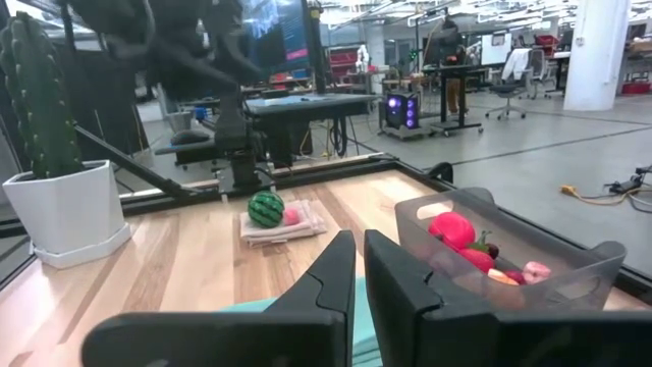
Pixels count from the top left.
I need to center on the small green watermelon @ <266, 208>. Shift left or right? My answer: left.
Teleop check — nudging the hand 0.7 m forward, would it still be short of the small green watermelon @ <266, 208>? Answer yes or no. No.
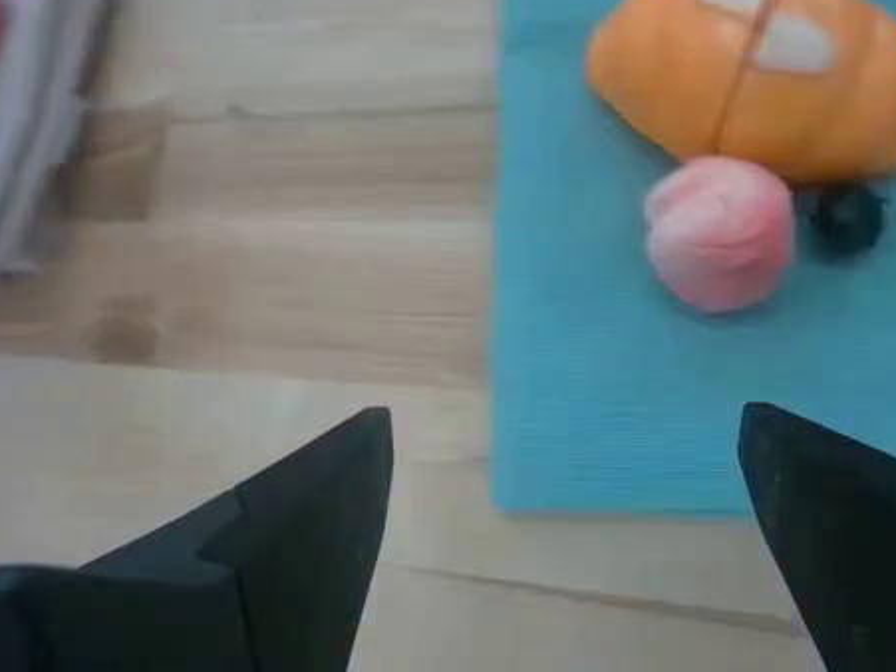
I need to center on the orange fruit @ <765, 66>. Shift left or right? My answer: right.
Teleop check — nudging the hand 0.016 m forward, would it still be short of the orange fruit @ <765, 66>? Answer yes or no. Yes.
